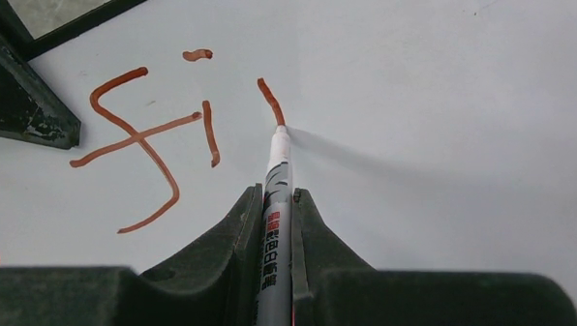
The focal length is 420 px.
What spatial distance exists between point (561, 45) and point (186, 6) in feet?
0.505

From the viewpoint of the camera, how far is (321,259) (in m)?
0.085

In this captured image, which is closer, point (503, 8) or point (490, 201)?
point (503, 8)

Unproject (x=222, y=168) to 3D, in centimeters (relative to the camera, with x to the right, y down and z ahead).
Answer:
(-3.0, 0.3, 19.2)

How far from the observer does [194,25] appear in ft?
0.528

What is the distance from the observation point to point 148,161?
18.7cm

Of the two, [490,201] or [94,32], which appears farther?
[490,201]

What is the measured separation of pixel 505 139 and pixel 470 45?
0.053 m

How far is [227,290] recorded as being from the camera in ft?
0.231

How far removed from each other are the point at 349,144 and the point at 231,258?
11.4 centimetres

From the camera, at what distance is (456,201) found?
0.210 metres

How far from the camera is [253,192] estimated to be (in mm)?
139

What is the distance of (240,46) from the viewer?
16.6cm

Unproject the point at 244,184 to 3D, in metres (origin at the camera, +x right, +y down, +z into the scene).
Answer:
(-0.020, 0.010, 0.197)

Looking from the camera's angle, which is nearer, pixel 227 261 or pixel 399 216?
pixel 227 261

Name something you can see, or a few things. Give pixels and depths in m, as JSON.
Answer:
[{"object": "marker", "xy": [277, 167], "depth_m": 0.155}]

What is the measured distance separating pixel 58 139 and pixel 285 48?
101 millimetres

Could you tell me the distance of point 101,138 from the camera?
0.592ft
